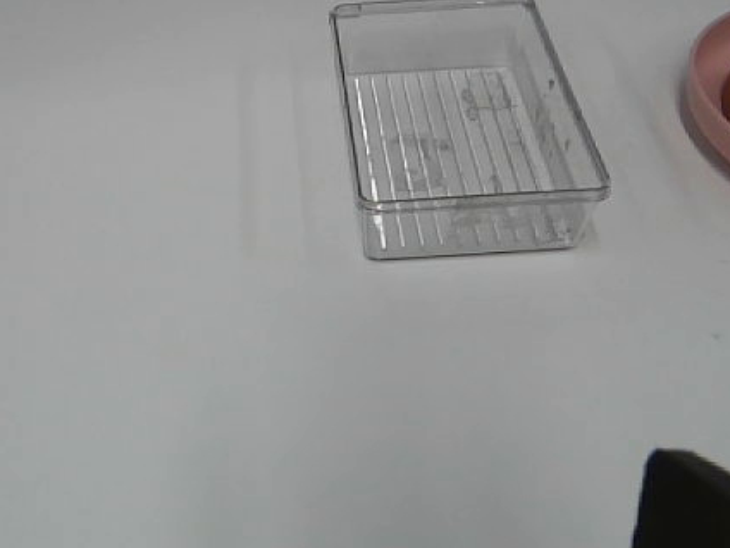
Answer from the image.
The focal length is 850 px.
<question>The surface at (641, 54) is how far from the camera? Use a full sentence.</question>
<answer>Seen from the camera, the surface at (641, 54) lies at a depth of 24.3 in.</answer>
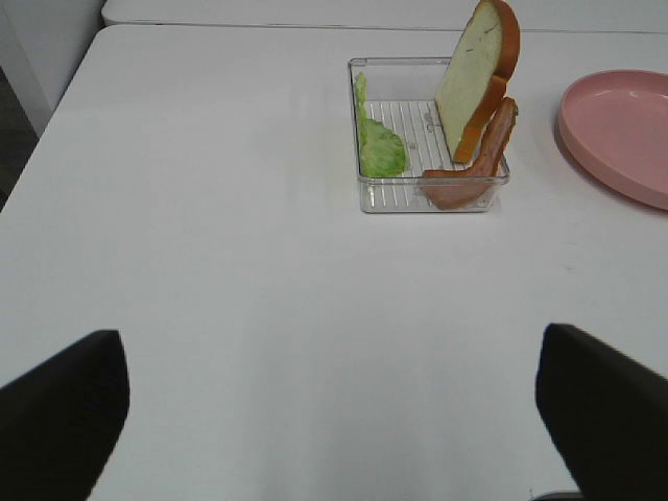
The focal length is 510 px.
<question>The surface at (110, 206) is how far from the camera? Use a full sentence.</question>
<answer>Seen from the camera, the surface at (110, 206) lies at a depth of 18.6 in.</answer>
